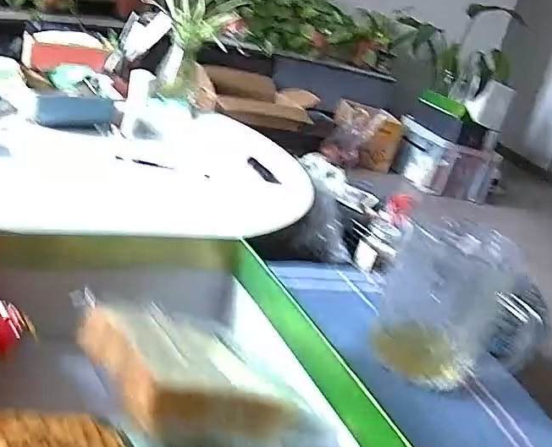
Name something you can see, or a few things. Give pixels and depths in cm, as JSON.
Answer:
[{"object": "bagged bread", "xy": [181, 378], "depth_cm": 23.8}, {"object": "green box", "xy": [342, 387], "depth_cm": 26.8}]

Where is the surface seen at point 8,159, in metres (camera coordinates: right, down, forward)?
(-0.358, -0.100, 0.814)

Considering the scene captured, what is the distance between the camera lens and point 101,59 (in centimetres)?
119.5

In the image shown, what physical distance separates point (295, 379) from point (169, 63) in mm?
1041

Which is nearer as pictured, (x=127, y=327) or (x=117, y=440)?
(x=117, y=440)

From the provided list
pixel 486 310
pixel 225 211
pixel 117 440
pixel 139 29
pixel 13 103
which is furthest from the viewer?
pixel 139 29

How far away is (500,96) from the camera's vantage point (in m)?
3.18

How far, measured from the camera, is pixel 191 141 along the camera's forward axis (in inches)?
42.60

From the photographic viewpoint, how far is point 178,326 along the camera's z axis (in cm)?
30.2

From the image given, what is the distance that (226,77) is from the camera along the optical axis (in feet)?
8.19

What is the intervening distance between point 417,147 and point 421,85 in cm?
46.4

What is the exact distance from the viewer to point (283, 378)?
308 mm

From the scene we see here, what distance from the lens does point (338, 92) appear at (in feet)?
9.34

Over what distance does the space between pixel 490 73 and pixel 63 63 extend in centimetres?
243.8

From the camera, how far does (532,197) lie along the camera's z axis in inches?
144.45

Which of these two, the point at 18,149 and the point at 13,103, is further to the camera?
the point at 13,103

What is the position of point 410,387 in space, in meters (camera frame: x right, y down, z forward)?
(0.087, 0.102, 0.391)

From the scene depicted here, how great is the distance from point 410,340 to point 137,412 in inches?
8.27
